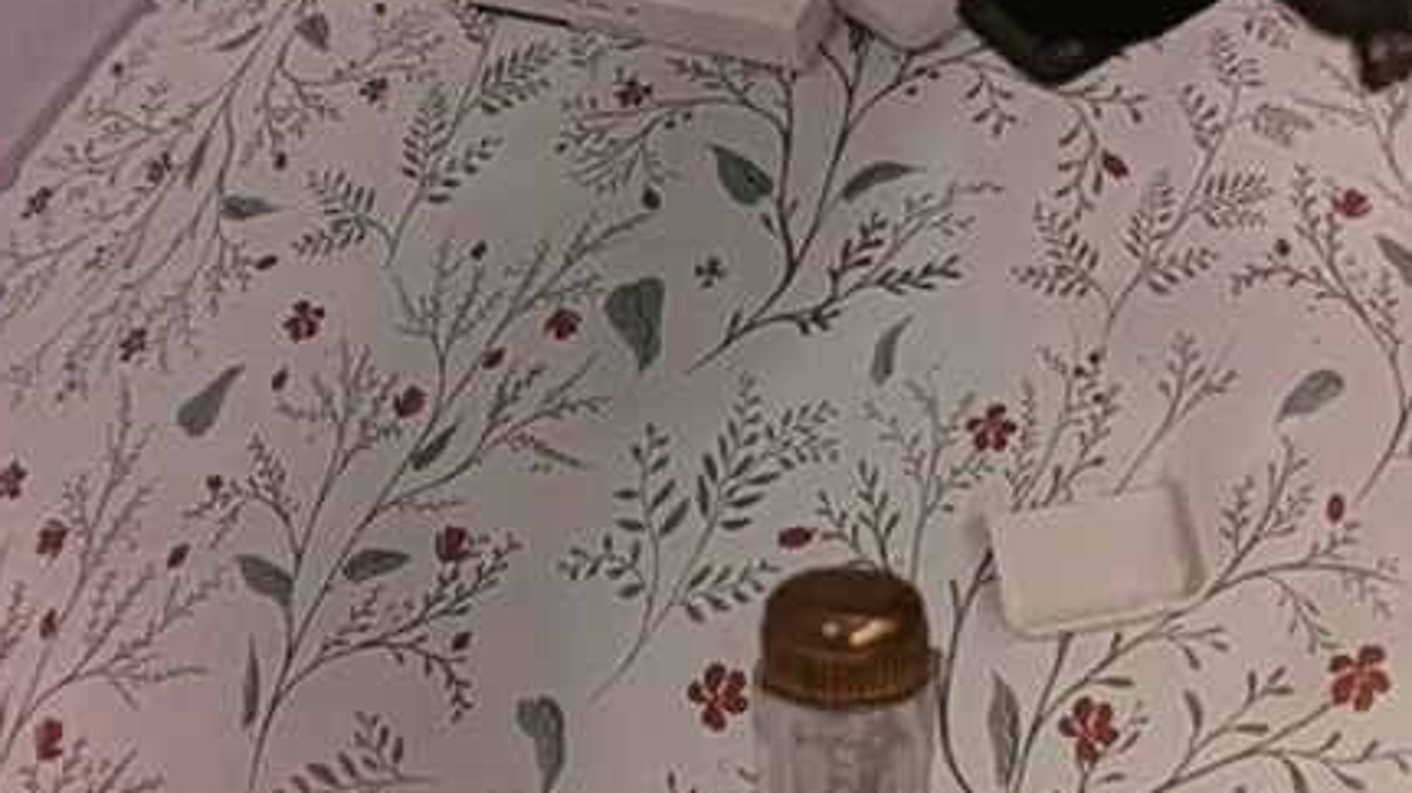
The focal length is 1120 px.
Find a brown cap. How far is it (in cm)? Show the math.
Location: (843, 630)
Edge pixels: (761, 637), (928, 637)
Span in the image = 928 - 761 = 167 px
Physical span: about 1.3 cm
Depth = focal length * physical span / span in the image = 1120 * 1.3 / 167 = 8.7 cm
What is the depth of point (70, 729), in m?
0.293
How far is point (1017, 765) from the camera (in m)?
0.265
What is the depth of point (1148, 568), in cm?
28.3
